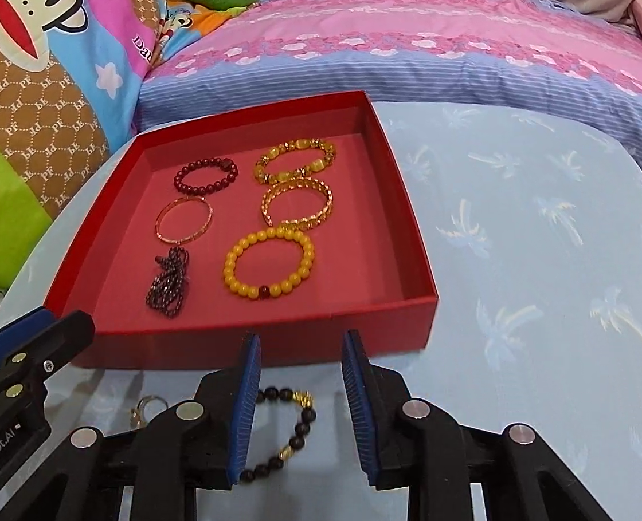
What depth would a depth sensor at the camera report for the table seen at column 556, row 272 in inches? A rough figure will do.
8 in.
Checking: how far is the surface at column 216, row 360 from my camera right now in inches? A rough figure will do.
7 in.
The surface at column 543, row 190 is how far from the camera in inches? A rough figure will do.
10 in.
Range to the surface at column 226, row 424 in inches? A rough figure will do.
3 in.
Quick one: depth of the surface at column 404, row 442 in inches? A rough figure will do.
3 in.
What's the range from the camera to the surface at column 19, row 348 in inches? A rough figure will do.
4 in.
Range to the surface at column 201, row 495 in inches? A rough figure will do.
6 in.
